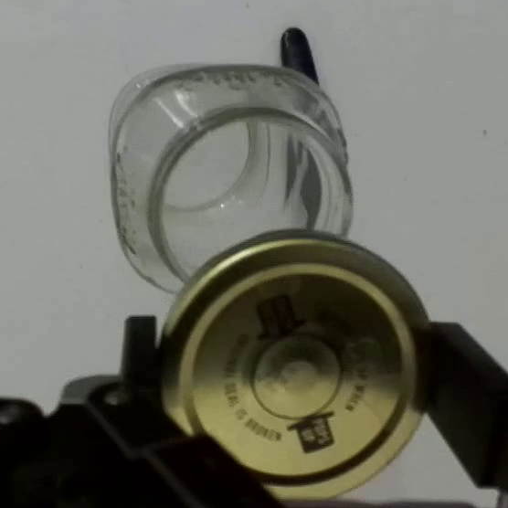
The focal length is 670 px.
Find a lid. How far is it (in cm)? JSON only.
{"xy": [295, 318], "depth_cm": 15.1}
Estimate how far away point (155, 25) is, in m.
0.34
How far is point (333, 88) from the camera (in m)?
0.36
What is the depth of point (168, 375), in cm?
15.2
